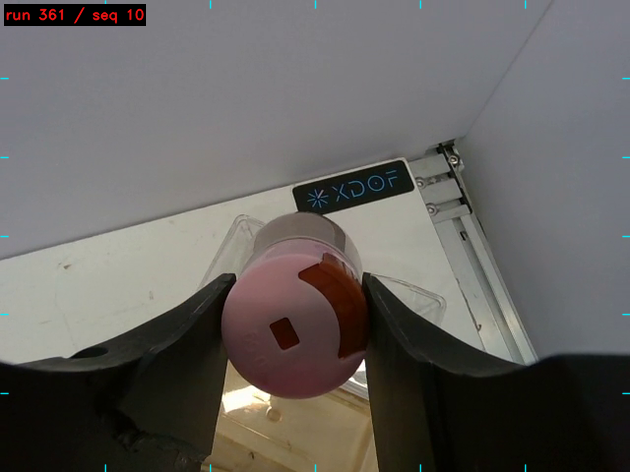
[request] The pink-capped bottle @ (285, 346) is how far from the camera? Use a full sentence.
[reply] Relative to the camera, the pink-capped bottle @ (285, 346) sits at a depth of 11.4 centimeters.
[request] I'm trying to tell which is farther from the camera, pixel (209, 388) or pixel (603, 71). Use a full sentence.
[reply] Comparing how far pixel (209, 388) and pixel (603, 71) are from the camera, the farther is pixel (603, 71).
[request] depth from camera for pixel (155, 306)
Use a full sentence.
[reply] Pixel (155, 306) has a depth from the camera of 32.3 centimeters.
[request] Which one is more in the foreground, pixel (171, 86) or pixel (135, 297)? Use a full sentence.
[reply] Out of pixel (171, 86) and pixel (135, 297), closest to the camera is pixel (171, 86).
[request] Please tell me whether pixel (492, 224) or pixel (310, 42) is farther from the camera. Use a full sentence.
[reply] Given pixel (492, 224) and pixel (310, 42), the farther one from the lens is pixel (492, 224).
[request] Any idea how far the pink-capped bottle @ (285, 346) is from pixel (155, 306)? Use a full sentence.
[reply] The pink-capped bottle @ (285, 346) and pixel (155, 306) sit about 24.6 centimeters from each other.
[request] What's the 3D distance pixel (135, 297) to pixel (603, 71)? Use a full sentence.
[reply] The actual distance between pixel (135, 297) and pixel (603, 71) is close to 36.7 centimeters.
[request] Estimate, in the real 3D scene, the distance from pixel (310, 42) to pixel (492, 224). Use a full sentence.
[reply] Measured in 3D, the distance from pixel (310, 42) to pixel (492, 224) is 25.1 centimeters.
